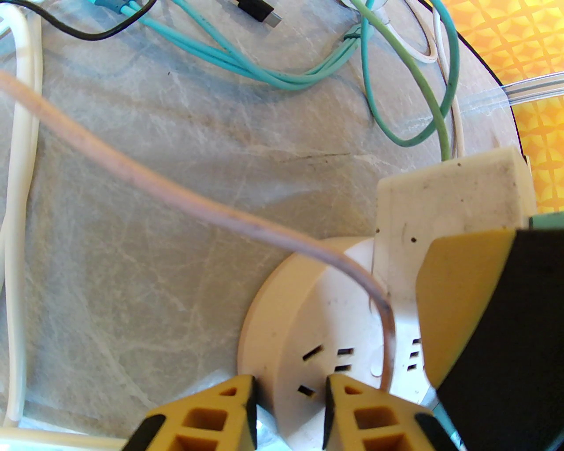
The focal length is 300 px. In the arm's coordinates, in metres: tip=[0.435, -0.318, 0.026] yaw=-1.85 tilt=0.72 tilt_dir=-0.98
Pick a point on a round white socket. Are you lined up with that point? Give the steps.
Round white socket: at (282, 335)
Going straight down, the gripper lands at: (266, 371)
Offset right in the image ≈ 0.001 m
Offset up in the image ≈ 0.016 m
Image right, in the arm's axes = (cos(yaw), sin(yaw)) = (cos(-1.85), sin(-1.85)) = (-0.276, -0.961)
Image up, in the arm's axes = (-sin(yaw), cos(yaw)) = (0.961, -0.276)
Move = offset right * image right + offset up * image up = 0.001 * (-0.276, -0.961) + 0.016 * (0.961, -0.276) = (0.015, -0.005) m
Goal = tip + move = (0.435, -0.318) + (0.015, -0.005) = (0.450, -0.323) m
Distance to move = sqrt(0.015^2 + (-0.005)^2) = 0.016 m
Lined up (within 0.02 m)? 0.016 < 0.02, so yes
